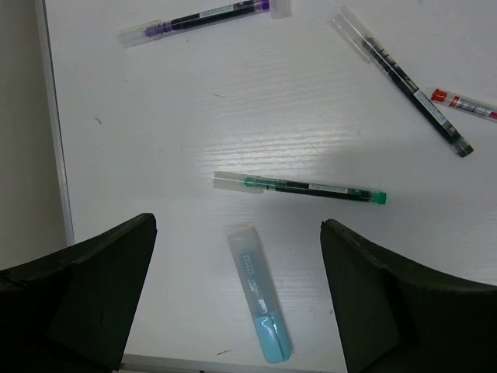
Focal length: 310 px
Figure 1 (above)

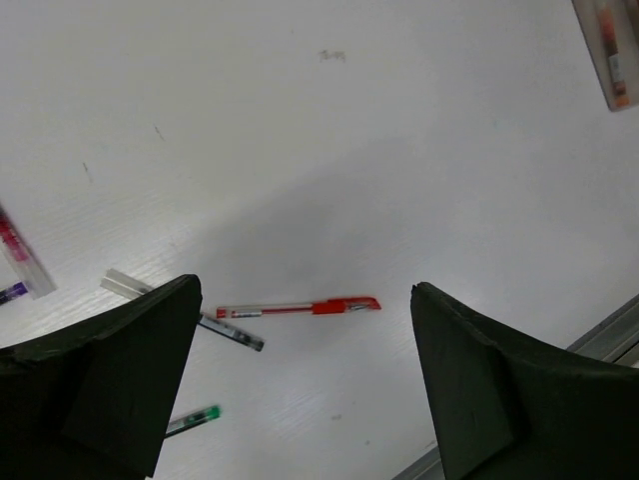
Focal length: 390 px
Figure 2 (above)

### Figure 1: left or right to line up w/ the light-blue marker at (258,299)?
right

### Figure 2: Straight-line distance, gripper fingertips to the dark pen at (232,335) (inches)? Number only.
8.1

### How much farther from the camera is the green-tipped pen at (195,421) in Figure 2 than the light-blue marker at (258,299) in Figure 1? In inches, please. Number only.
2.4

